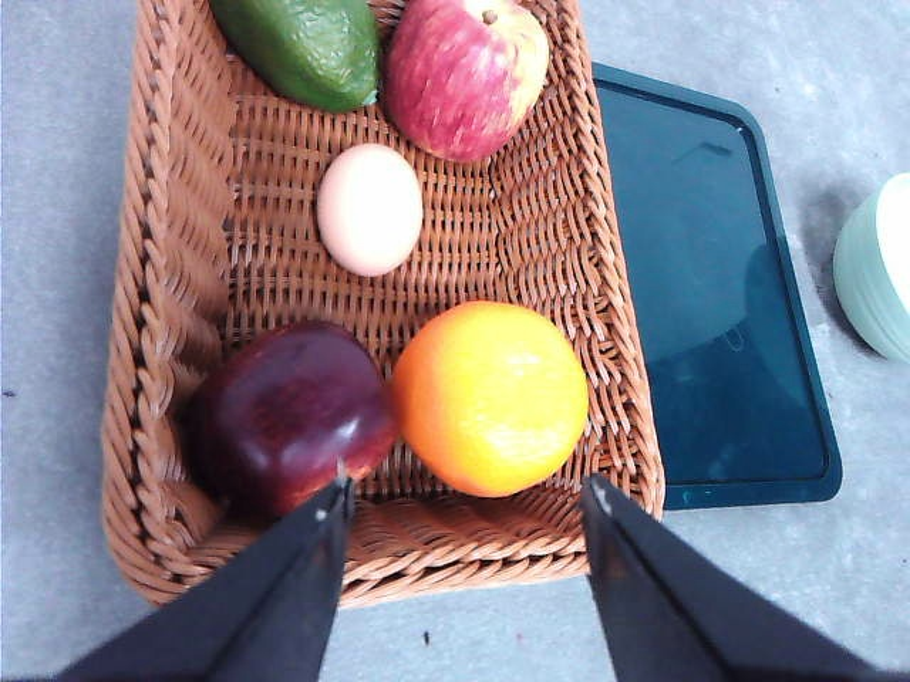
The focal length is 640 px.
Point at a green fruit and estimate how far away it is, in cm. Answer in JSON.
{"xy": [302, 47], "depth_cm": 26.7}
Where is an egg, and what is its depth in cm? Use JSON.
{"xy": [371, 209], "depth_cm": 26.3}
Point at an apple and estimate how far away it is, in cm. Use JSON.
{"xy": [468, 73], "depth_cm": 27.1}
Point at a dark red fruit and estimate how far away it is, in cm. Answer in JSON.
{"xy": [292, 415], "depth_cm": 20.1}
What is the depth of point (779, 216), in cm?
44.4
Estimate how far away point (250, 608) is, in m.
0.081
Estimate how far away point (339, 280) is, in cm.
28.7
